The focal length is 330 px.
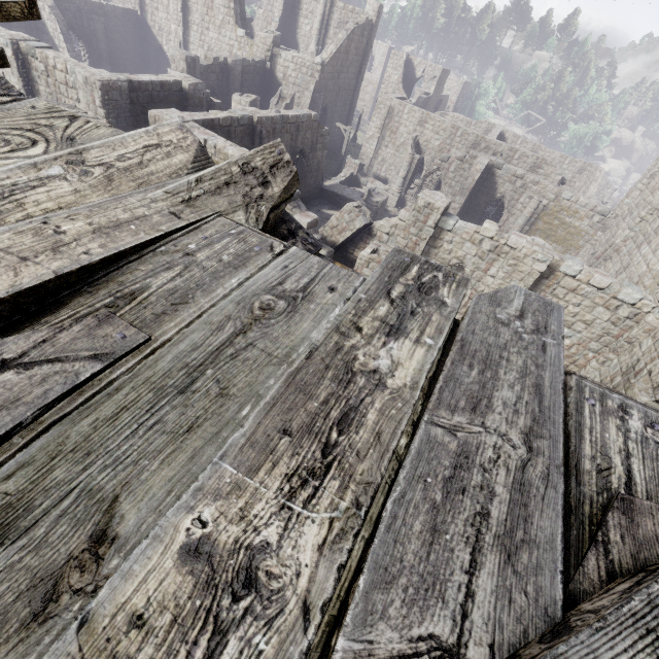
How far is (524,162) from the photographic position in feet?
87.3

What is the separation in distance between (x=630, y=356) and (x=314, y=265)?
15.8 meters

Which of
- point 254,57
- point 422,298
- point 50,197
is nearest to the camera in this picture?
point 422,298

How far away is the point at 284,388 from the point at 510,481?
940 millimetres

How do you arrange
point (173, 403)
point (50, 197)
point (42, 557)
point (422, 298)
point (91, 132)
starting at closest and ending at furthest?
point (42, 557)
point (173, 403)
point (422, 298)
point (50, 197)
point (91, 132)

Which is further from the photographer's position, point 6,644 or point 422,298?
point 422,298

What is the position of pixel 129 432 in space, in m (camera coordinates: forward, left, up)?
(1.22, 0.74, -0.38)

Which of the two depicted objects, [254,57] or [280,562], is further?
[254,57]

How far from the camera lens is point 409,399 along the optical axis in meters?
1.46

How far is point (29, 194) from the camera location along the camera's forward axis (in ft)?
7.09

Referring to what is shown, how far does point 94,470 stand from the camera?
112cm

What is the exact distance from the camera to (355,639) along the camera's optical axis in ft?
2.72

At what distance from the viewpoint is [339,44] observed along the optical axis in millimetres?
28312

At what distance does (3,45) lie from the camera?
46.3ft

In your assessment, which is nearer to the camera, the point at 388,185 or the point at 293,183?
the point at 293,183

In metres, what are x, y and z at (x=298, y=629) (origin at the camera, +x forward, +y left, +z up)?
(0.89, 0.08, -0.81)

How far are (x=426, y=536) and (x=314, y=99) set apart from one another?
34.4m

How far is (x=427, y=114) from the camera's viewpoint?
27969 mm

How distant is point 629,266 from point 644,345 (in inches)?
271

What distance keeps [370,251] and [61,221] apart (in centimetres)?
1023

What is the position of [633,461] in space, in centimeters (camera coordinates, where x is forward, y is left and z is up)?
(144, -133, -58)

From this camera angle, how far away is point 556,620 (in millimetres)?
933

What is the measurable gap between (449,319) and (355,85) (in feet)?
137
